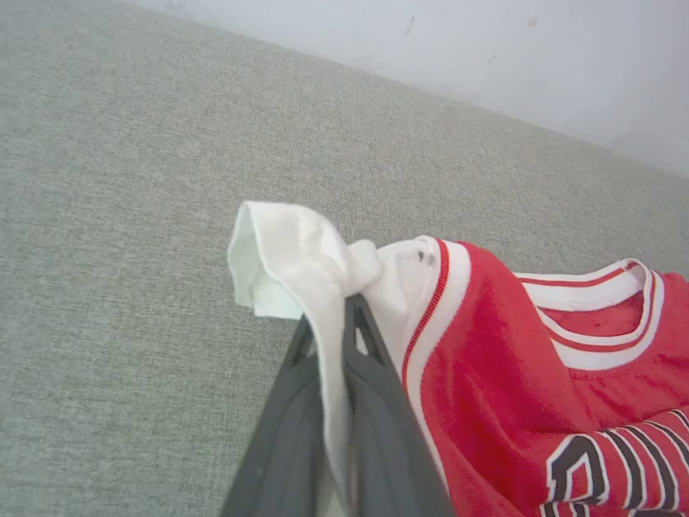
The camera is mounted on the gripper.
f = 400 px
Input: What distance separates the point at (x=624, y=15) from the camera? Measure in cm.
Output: around 40.5 cm
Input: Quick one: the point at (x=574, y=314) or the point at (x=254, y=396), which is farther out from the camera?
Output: the point at (x=574, y=314)
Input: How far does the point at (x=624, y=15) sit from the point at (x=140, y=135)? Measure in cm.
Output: around 49.2 cm
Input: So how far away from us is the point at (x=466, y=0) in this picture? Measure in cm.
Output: around 40.3 cm
